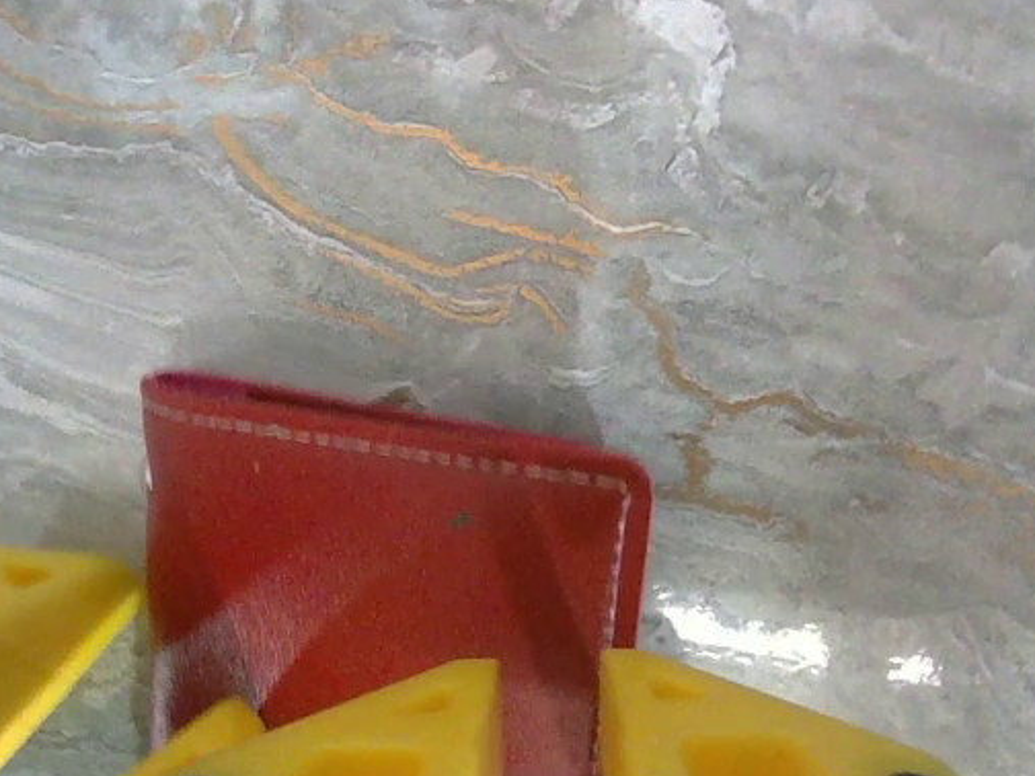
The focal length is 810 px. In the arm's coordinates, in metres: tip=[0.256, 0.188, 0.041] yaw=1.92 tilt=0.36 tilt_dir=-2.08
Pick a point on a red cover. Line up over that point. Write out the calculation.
Red cover: pixel (376, 534)
Spot straight below the gripper: (587, 611)
Gap right in the picture ≈ -0.030 m
Gap up in the picture ≈ 0.011 m
Picture right, in the arm's axes = (cos(yaw), sin(yaw)) = (cos(1.92), sin(1.92)) = (-0.342, 0.940)
Picture up, in the arm's axes = (-sin(yaw), cos(yaw)) = (-0.940, -0.342)
Move = gap right * picture right + gap up * picture up = -0.030 * (-0.342, 0.940) + 0.011 * (-0.940, -0.342) = (0.000, -0.032) m
Goal = tip + move = (0.256, 0.188) + (0.000, -0.032) = (0.256, 0.156) m
Length of the move = sqrt(0.000^2 + (-0.032)^2) = 0.032 m
Lined up to begin with (within 0.02 m)? 0.032 >= 0.02, so no
